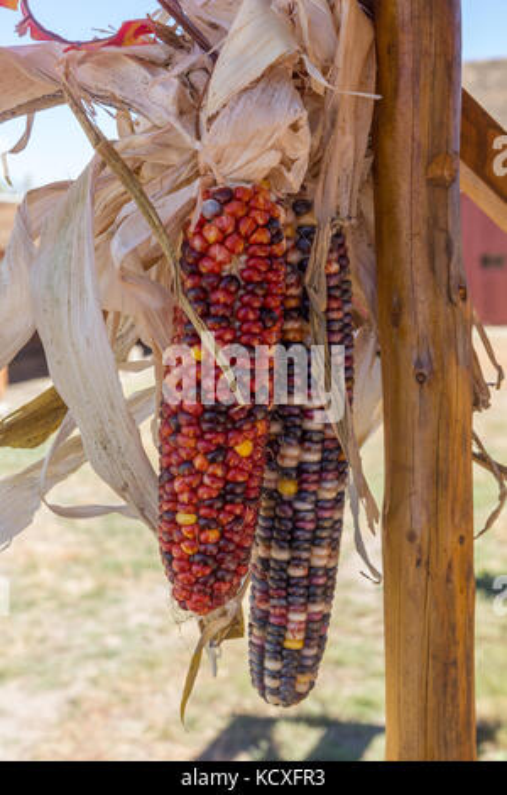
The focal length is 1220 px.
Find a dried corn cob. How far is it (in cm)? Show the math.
Location: (301, 499)
Edges: (281, 702), (306, 205)
Apparent span = √((306 − 281)² + (702 − 205)²) = 498 px
Real span ≈ 19.6 cm
Depth = focal length × real span ÷ apparent span = 1220 × 19.6 ÷ 498 = 48.0 cm
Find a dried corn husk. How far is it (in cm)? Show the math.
Location: (87, 349)
Edges: (70, 190), (151, 525)
Apparent span = √((151 − 70)² + (525 − 190)²) = 345 px
Real span ≈ 13.3 cm
Depth = focal length × real span ÷ apparent span = 1220 × 13.3 ÷ 345 = 47.0 cm
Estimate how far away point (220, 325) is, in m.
0.435
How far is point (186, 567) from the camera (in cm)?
44.3
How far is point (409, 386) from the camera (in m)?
0.469
